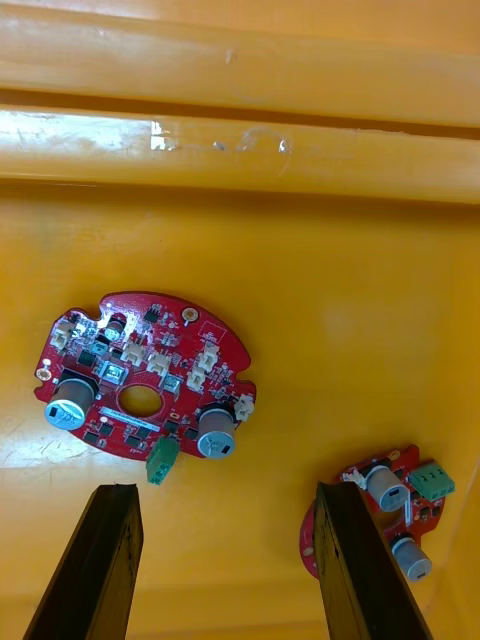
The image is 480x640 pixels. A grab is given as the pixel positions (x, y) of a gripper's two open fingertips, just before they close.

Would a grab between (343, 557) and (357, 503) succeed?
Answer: No

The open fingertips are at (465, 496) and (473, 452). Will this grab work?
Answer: No

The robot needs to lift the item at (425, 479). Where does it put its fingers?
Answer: [[421, 509], [442, 449]]

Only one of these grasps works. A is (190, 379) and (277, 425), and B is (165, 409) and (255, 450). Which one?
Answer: B

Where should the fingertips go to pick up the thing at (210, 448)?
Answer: [[214, 374], [226, 471]]

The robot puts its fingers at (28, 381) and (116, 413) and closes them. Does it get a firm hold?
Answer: Yes

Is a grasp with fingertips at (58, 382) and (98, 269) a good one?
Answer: No

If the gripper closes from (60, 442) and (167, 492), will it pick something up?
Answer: No

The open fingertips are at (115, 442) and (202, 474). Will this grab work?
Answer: Yes

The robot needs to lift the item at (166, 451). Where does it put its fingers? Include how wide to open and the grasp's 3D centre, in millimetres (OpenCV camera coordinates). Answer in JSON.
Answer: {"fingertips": [[129, 446], [192, 467]], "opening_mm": 32, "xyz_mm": [-32, 69, 185]}

